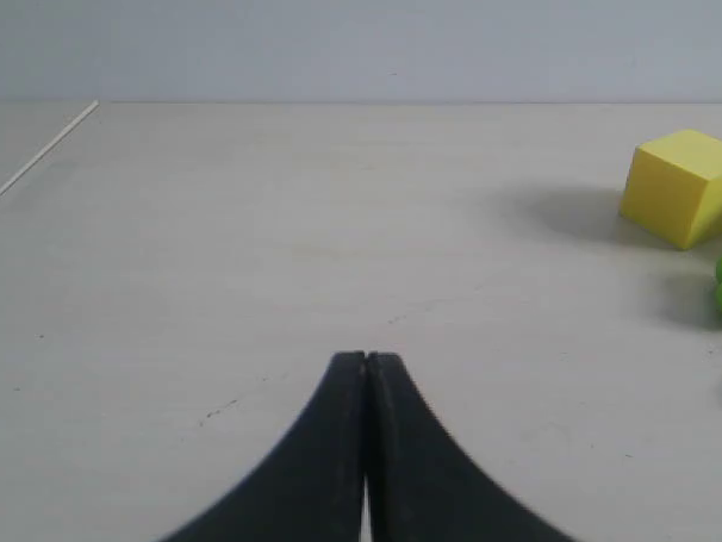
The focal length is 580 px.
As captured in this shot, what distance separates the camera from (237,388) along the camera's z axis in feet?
1.117

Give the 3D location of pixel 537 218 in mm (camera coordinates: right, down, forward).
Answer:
(141, -42, 464)

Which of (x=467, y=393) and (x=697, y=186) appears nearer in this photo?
(x=467, y=393)

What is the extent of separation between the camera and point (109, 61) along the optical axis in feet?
2.121

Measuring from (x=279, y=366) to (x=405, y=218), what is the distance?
6.90 inches

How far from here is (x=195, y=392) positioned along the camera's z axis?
340mm

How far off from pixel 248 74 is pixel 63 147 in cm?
20.3

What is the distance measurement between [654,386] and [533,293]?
0.093 meters

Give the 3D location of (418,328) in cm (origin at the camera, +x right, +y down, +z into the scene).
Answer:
(3.7, 3.6, 37.2)

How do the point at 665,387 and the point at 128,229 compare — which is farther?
the point at 128,229

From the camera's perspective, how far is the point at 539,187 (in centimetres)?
49.9

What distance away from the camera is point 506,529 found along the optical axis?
0.064 metres

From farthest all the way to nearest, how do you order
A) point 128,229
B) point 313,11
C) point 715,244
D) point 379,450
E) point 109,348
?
point 313,11
point 128,229
point 715,244
point 109,348
point 379,450

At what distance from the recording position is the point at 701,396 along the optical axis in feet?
1.072

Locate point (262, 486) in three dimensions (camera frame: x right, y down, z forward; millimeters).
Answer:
(-12, 26, 72)

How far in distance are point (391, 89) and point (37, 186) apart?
0.363 metres

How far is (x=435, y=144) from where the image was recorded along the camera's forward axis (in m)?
0.567

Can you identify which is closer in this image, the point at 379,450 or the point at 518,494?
the point at 379,450

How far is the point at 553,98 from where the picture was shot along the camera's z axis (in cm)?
63.3

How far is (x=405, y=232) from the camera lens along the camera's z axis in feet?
1.489

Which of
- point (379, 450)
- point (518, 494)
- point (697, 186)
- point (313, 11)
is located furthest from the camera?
point (313, 11)

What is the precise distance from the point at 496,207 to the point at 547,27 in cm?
23.7

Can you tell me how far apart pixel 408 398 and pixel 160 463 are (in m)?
0.247
